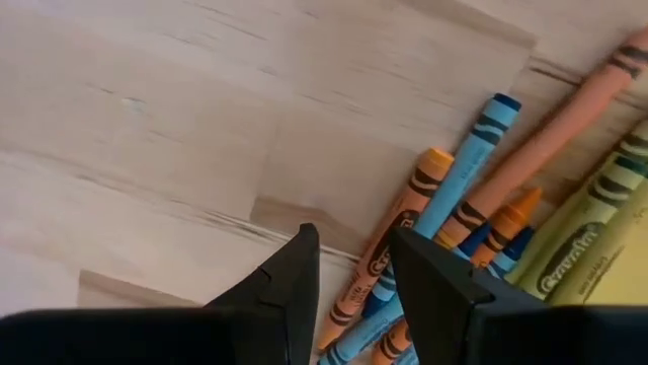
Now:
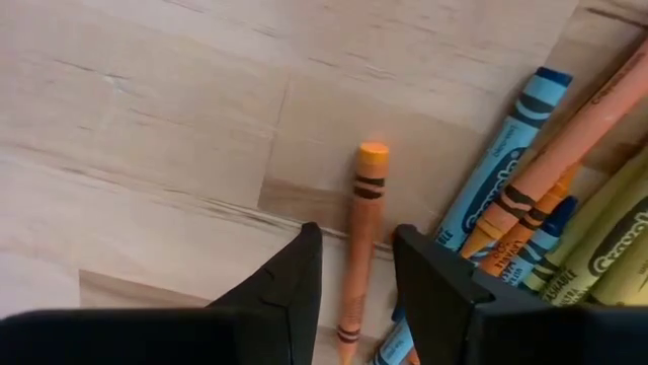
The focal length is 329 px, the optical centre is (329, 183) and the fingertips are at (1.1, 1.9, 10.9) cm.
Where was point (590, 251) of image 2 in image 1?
[538, 272]
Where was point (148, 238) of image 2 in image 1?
[147, 243]
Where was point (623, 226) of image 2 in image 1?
[565, 251]
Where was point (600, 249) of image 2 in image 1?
[546, 271]
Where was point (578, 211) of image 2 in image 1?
[531, 237]
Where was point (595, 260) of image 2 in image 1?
[542, 279]
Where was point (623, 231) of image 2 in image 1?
[564, 255]
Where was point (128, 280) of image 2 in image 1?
[125, 281]
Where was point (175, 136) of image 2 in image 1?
[180, 153]
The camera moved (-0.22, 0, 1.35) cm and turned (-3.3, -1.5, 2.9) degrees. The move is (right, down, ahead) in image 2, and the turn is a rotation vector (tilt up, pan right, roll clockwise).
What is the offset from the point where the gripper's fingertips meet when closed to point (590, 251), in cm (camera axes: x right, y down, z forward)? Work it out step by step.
Match in image 1: (538, 272)
Lens distortion: small
Corrected for the turn = (538, 272) rotated by (3.3, 1.5, -2.9) degrees = (551, 242)
Disparity in x = 551 - 590 = -39 px
Pixels from centre = 551 - 329 = 222 px
Depth = (focal length * move right - pixels from centre * move ahead) / disparity = (329 * (-0.22) - 222 * 1.35) / (-39) = (-72.38 - 299.7) / (-39) = -372.08 / (-39) = 9.5 cm
Right of the camera = (x - centre x) * depth / focal length = (590 - 329) * 9.5 / 329 = 7.5 cm
Down from the camera = (y - centre y) * depth / focal length = (251 - 183) * 9.5 / 329 = 2.0 cm
From the fingertips = (right, down, depth) - fingertips = (7.5, 2.0, 9.5) - (1.1, 1.9, 10.9) = (6.4, 0.1, -1.4) cm
Would the fingertips close on that exact spot? no
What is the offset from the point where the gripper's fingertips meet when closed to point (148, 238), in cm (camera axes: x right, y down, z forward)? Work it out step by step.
Match in image 1: (147, 243)
Lens distortion: small, but the shift is too small to rely on once the turn is undone
Depth: about 10.9 cm
Right of the camera = (x - centre x) * depth / focal length = (148 - 329) * 10.9 / 329 = -6.0 cm
Down from the camera = (y - centre y) * depth / focal length = (238 - 183) * 10.9 / 329 = 1.8 cm
From the fingertips = (right, down, depth) - fingertips = (-6.0, 1.8, 10.9) - (1.1, 1.9, 10.9) = (-7.1, -0.1, 0.0) cm
Would the fingertips close on that exact spot? no
